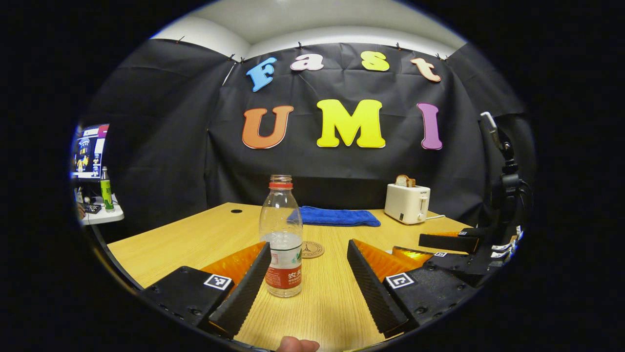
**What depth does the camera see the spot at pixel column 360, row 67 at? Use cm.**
64.3

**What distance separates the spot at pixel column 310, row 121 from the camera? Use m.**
0.691

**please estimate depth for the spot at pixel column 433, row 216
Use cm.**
50.1

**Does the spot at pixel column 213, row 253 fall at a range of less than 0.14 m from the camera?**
No

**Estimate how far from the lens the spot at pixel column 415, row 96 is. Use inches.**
23.4

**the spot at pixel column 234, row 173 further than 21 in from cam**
Yes

